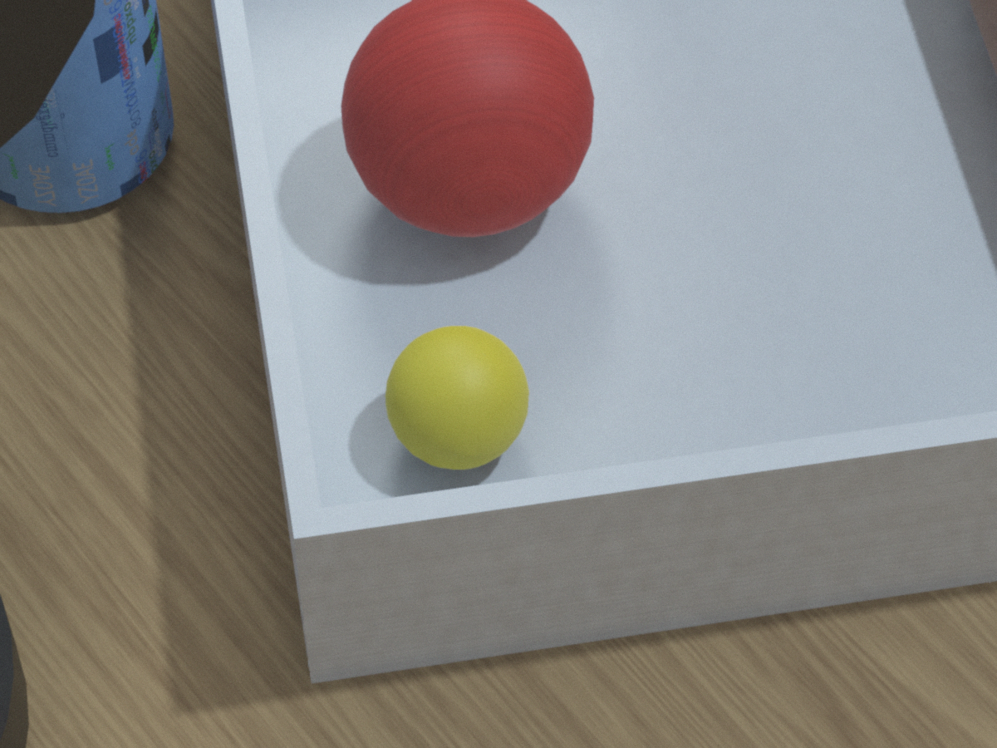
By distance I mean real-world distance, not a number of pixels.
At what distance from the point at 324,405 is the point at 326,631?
9.0cm

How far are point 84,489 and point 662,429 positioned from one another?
0.163 metres

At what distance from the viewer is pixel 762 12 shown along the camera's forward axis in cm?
84.4

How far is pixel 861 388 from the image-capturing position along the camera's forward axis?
76.3cm

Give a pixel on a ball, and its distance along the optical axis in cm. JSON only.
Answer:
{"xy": [457, 397], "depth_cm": 71.7}

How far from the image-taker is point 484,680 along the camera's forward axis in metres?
0.713

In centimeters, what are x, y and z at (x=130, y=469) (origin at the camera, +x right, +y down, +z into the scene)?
(-10.4, 2.7, 75.0)

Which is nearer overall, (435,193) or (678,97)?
(435,193)

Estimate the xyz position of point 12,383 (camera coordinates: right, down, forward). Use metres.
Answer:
(-0.140, 0.003, 0.767)

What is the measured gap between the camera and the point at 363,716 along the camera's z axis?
0.707 meters

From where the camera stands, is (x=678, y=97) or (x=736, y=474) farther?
(x=678, y=97)

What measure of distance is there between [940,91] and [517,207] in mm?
153

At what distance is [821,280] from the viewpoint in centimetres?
78.5

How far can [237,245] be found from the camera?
0.795 m

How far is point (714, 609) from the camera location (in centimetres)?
71.7

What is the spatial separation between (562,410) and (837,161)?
125 mm

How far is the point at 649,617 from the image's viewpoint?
71.4 centimetres
